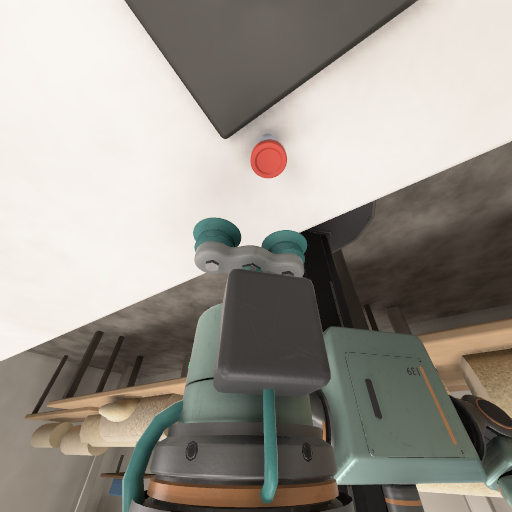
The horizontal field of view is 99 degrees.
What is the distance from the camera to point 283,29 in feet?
0.63

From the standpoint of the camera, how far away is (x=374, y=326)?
197.4cm

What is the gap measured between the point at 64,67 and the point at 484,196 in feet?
5.87

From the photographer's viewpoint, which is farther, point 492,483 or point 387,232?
point 387,232

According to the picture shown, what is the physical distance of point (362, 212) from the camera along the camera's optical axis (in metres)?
1.00

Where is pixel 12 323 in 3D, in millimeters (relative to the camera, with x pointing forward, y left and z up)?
(688, 767, -213)

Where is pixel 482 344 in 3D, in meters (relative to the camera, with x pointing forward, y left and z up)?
(0.870, -0.902, -0.353)

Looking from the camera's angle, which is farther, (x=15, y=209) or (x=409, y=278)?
(x=409, y=278)

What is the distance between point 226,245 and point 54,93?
11.31 inches

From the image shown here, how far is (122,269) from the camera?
477mm

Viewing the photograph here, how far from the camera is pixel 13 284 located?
52.4 centimetres

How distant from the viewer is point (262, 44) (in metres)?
0.20

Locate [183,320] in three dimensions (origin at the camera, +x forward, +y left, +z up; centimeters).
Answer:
(242.8, 80.6, -71.7)

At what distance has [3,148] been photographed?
0.29 metres

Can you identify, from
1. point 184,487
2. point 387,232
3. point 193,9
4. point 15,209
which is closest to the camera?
point 184,487

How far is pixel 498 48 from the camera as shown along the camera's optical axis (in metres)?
0.21

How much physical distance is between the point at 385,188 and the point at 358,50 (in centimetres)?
17.6

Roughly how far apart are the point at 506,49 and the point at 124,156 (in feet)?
1.42

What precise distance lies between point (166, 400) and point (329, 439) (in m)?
1.64

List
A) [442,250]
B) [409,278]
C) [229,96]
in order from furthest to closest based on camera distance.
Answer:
[409,278] > [442,250] > [229,96]

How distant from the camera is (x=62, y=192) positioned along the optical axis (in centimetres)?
33.4

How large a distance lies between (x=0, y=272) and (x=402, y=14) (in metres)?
0.80

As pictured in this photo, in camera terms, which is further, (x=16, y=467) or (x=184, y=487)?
(x=16, y=467)
